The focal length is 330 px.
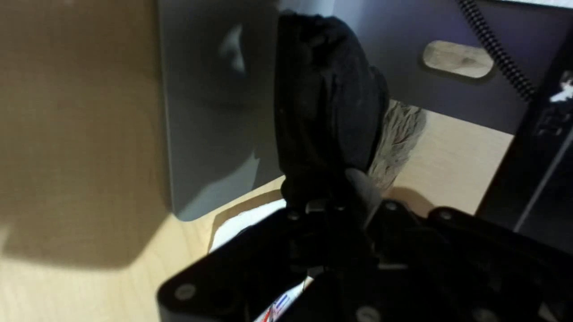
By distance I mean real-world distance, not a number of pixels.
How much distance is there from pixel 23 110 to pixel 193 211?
4.80 inches

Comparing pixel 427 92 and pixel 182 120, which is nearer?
pixel 182 120

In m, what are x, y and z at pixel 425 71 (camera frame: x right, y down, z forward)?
(0.096, -0.063, 0.230)

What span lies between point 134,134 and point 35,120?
46mm

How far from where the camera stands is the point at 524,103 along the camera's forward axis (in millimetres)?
198

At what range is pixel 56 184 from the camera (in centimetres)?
16.2

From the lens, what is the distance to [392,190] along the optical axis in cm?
58.1

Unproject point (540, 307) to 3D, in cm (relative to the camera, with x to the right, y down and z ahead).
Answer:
(7.1, 4.1, 9.2)

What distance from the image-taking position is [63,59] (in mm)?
143

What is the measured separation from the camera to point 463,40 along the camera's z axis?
0.681ft

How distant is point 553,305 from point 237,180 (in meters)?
0.203

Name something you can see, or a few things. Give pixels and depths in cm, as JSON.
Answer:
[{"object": "black glove", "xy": [331, 98], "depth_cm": 13.6}]

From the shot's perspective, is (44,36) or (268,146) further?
(268,146)

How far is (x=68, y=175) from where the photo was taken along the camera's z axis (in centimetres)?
16.5

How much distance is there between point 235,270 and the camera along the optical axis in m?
0.092

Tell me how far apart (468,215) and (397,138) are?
10.45 inches

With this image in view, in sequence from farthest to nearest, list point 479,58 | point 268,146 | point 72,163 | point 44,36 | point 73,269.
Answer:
point 268,146 > point 479,58 > point 73,269 > point 72,163 > point 44,36

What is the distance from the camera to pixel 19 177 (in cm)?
14.9
